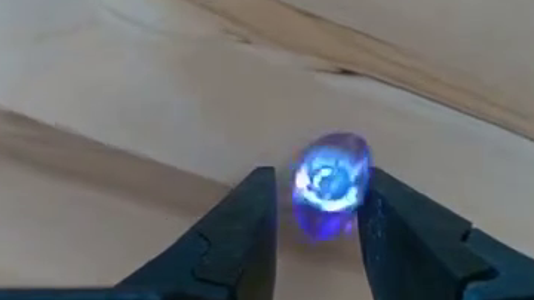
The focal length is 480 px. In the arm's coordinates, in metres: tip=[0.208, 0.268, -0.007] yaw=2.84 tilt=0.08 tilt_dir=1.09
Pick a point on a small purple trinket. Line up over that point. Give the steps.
Small purple trinket: at (330, 181)
Going straight down, the gripper lands at: (323, 187)
Gap right in the picture ~ 0.002 m
Gap up in the picture ~ 0.005 m
Picture right, in the arm's axes = (cos(yaw), sin(yaw)) = (cos(2.84), sin(2.84)) = (-0.955, 0.297)
Picture up, in the arm's axes = (-sin(yaw), cos(yaw)) = (-0.297, -0.955)
Move = gap right * picture right + gap up * picture up = 0.002 * (-0.955, 0.297) + 0.005 * (-0.297, -0.955) = (-0.003, -0.004) m
New position = tip + move = (0.208, 0.268) + (-0.003, -0.004) = (0.205, 0.264) m
Length of the move = sqrt((-0.003)**2 + (-0.004)**2) = 0.005 m
Lined up before moving (within 0.02 m)? 0.005 < 0.02, so yes
